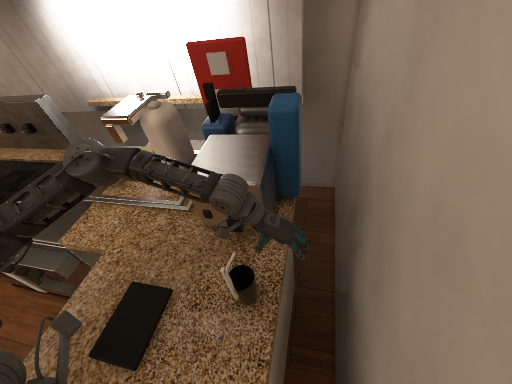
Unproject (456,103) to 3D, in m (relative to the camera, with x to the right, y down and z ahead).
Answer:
(0.251, -0.111, 0.297)

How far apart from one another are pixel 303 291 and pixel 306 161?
109.7cm

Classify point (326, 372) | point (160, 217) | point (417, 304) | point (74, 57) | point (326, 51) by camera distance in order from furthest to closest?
point (74, 57) > point (326, 51) > point (326, 372) > point (160, 217) > point (417, 304)

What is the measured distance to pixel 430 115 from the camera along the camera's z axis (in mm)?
366

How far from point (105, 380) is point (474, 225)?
0.862 metres

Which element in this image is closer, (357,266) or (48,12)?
(357,266)

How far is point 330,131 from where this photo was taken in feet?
6.180

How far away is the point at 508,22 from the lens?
220 mm

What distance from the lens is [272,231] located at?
21.66 inches

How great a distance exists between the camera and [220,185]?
51.0 centimetres

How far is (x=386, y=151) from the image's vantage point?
595 mm

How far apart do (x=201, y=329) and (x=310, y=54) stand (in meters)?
1.619

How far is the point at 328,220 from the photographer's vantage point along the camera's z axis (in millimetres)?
2033

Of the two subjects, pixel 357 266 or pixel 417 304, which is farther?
pixel 357 266

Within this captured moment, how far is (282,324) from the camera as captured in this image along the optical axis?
3.391 ft

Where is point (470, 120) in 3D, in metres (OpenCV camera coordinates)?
(0.241, -0.080, 0.266)

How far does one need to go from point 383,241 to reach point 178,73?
1644 millimetres

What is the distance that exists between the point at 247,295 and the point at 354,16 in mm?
1568

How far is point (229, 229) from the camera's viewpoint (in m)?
0.512

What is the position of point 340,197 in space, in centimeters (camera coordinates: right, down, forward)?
(60.1, 3.9, 168.5)

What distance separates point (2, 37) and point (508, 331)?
9.375 ft

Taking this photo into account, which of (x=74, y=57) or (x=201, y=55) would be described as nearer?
(x=201, y=55)

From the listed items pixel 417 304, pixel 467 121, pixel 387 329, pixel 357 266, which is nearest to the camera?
pixel 467 121
